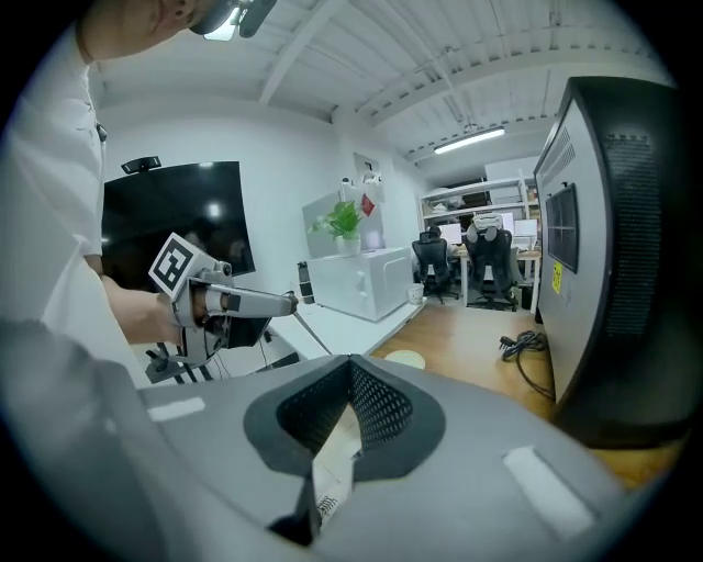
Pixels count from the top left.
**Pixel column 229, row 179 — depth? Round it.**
78 cm

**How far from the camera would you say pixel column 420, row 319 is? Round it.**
63 cm

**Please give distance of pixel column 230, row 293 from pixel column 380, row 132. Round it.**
308 cm

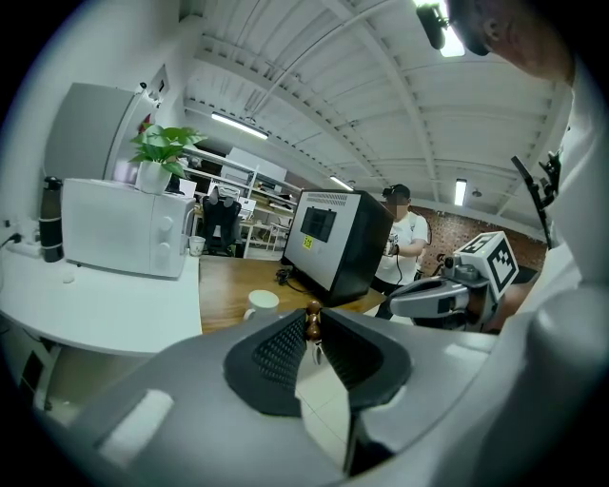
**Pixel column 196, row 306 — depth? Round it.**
32 cm

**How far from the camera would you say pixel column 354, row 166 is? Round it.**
356 cm

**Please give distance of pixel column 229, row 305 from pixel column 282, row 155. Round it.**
434 cm

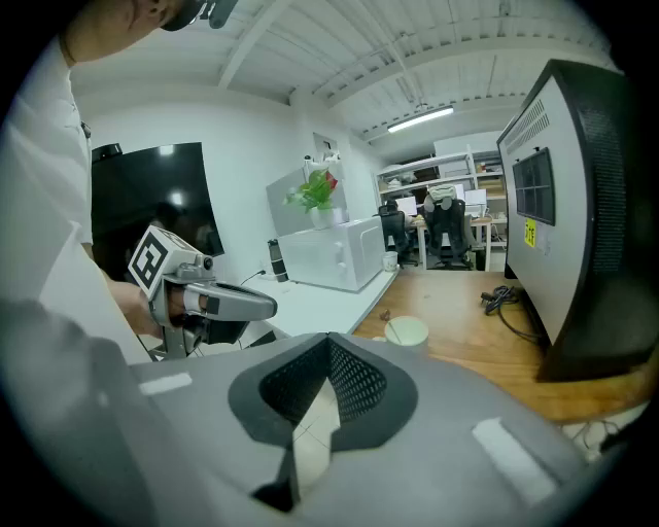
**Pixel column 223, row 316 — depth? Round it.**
15 cm

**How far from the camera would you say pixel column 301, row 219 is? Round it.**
119 cm

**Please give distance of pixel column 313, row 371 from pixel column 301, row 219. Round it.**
120 cm

